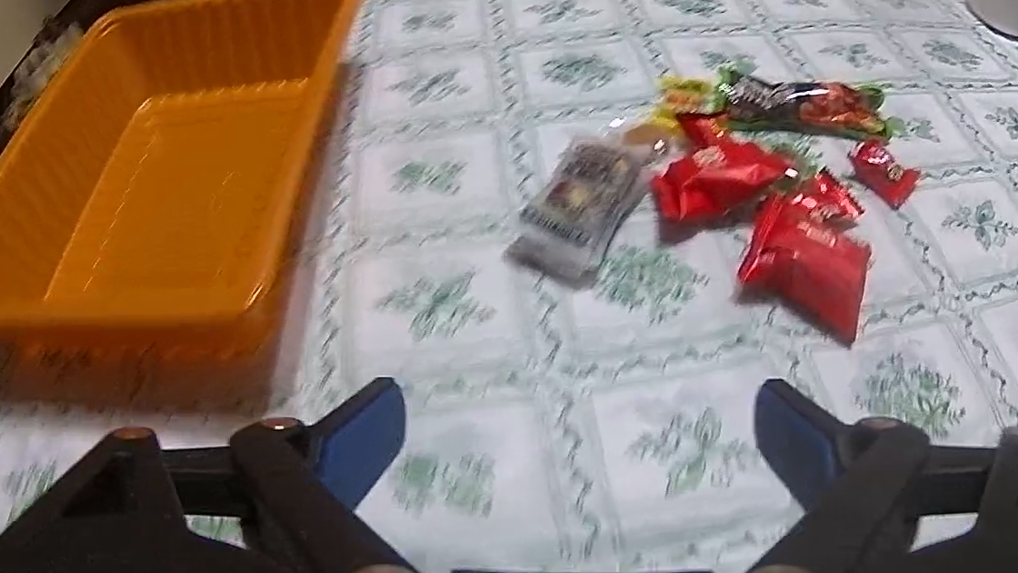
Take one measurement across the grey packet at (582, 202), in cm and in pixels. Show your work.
Real size: about 4.1 cm
Opposite edges: (548, 182), (621, 226)
Apparent size = sqrt((621 - 548)^2 + (226 - 182)^2) = 85 px
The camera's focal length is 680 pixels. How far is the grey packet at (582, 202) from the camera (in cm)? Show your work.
Distance = focal length * real size / apparent size = 680 * 4.1 / 85 = 32.8 cm
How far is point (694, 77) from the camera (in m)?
0.429
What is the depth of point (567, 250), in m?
0.307
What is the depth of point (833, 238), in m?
0.293
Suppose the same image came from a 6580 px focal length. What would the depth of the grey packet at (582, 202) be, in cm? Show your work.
Distance = focal length * real size / apparent size = 6580 * 4.1 / 85 = 317.4 cm
